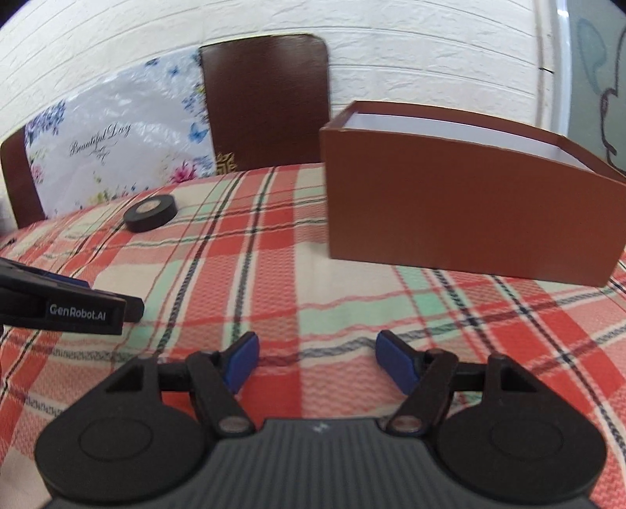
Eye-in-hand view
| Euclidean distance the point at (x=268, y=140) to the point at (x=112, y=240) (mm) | 285 |
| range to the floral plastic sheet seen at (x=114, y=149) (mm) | 400 |
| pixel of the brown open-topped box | (x=466, y=196) |
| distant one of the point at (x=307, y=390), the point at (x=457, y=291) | point at (x=457, y=291) |
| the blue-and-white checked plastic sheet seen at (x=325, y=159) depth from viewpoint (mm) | No blue-and-white checked plastic sheet in this image |
